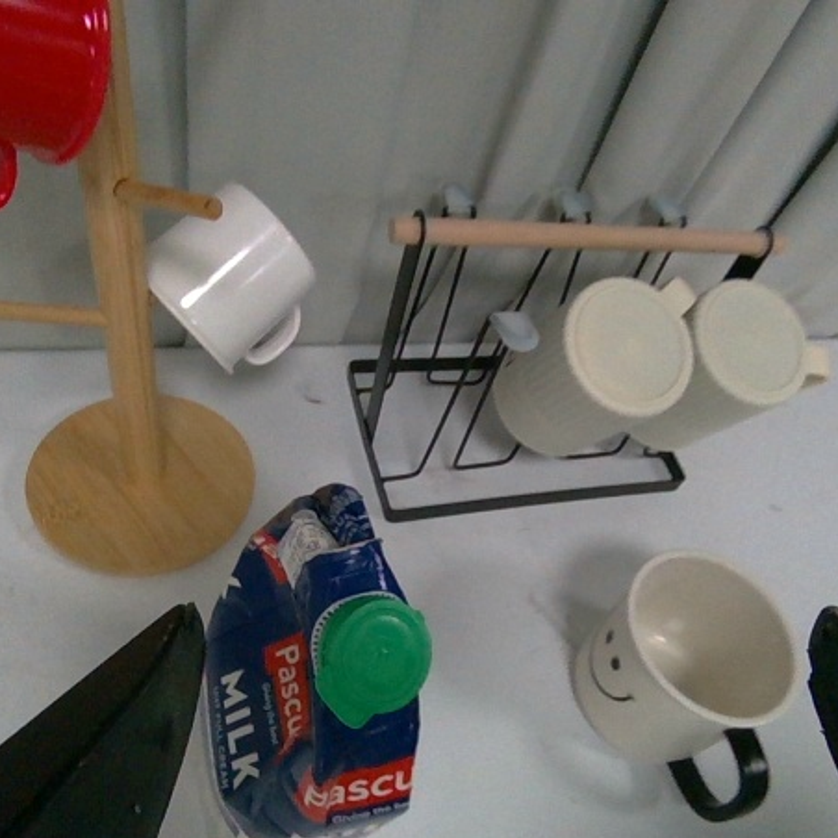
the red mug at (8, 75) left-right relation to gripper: Left.
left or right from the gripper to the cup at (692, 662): Right.
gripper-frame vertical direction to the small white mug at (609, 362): Down.
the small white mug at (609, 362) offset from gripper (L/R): Right 8.3cm.
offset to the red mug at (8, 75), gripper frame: Left 13.1cm; up 5.9cm; forward 16.3cm.
